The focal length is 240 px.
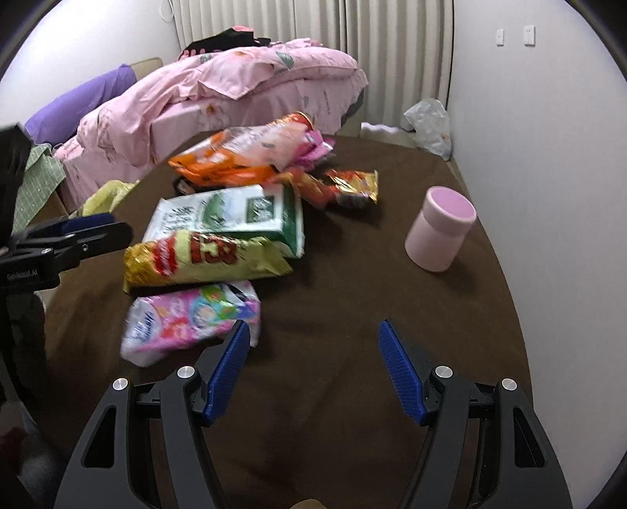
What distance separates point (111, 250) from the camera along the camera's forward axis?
122mm

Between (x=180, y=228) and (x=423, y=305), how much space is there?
0.23 m

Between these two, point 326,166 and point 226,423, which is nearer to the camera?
point 226,423

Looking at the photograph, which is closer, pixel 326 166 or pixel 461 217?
pixel 461 217

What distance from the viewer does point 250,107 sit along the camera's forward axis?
433 millimetres

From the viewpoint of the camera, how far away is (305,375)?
0.504ft

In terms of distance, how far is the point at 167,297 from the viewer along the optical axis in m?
0.18

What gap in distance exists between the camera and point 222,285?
18.5cm

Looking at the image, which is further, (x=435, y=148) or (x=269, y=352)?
(x=435, y=148)

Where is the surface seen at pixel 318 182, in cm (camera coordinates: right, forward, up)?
(0.4, 24.1, 8.3)

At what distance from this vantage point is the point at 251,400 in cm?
13.9

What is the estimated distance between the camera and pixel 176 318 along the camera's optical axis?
0.16m

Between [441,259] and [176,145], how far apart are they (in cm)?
68.9

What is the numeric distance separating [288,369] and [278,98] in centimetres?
53.1

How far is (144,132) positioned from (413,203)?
732mm

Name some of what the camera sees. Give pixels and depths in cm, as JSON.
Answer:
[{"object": "desk", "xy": [353, 392], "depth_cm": 14.7}, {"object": "orange plastic snack bag", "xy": [231, 161], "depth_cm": 22.5}, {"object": "white-and-green packet", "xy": [231, 215], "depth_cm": 20.3}, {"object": "red-and-gold foil wrapper", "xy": [349, 186], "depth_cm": 26.3}, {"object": "pink-and-white printed packet", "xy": [188, 317], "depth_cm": 16.4}, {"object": "yellow-and-red crisp bag", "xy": [204, 259], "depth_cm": 16.9}]

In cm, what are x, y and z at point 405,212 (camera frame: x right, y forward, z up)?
(10.9, 27.3, 6.1)

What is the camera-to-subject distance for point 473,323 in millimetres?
180
